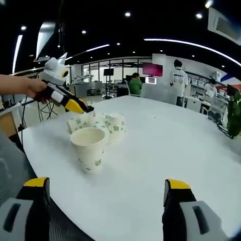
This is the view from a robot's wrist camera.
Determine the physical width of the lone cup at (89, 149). 61 mm.
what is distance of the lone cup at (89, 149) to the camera 197 mm.
